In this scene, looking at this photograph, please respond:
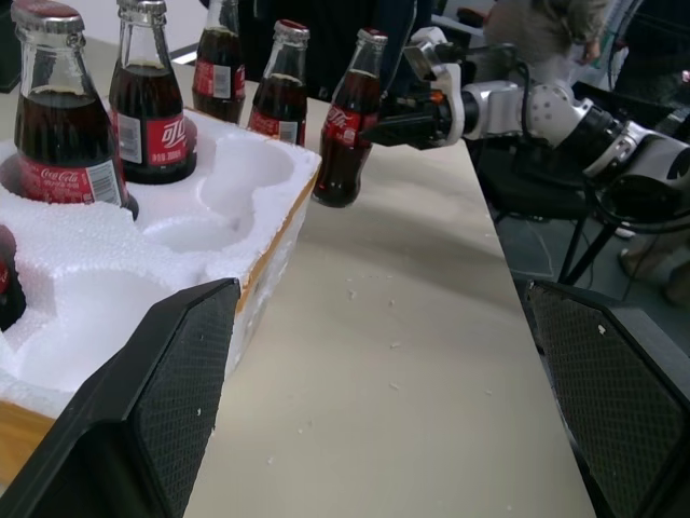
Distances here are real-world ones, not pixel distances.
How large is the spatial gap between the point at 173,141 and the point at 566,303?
0.934 feet

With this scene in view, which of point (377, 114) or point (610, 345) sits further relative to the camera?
point (377, 114)

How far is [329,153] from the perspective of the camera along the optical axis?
0.44 metres

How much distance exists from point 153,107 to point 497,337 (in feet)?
1.05

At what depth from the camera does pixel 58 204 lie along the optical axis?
0.732ft

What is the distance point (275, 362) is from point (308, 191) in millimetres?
123

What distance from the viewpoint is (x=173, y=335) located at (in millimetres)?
68

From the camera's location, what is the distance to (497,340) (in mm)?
367

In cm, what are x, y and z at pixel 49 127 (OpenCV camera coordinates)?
(-14.7, -6.6, 21.2)

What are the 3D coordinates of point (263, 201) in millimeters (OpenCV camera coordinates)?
(-50, -37, 271)

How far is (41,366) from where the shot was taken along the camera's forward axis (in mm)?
192

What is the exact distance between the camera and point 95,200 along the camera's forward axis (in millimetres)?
236

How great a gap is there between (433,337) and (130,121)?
27.3 centimetres

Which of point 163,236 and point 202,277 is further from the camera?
point 163,236

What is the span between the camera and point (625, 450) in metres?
0.07

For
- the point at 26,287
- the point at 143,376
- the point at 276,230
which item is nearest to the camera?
the point at 143,376

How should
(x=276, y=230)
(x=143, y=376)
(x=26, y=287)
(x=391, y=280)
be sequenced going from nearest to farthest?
(x=143, y=376) < (x=26, y=287) < (x=276, y=230) < (x=391, y=280)

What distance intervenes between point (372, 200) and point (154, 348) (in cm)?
45.0

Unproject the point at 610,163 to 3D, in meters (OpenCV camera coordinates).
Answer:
(0.264, -0.095, 0.418)

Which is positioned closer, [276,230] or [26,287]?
[26,287]

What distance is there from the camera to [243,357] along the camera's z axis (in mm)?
290

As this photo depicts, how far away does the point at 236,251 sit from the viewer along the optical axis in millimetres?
222

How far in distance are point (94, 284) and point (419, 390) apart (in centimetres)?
21.8
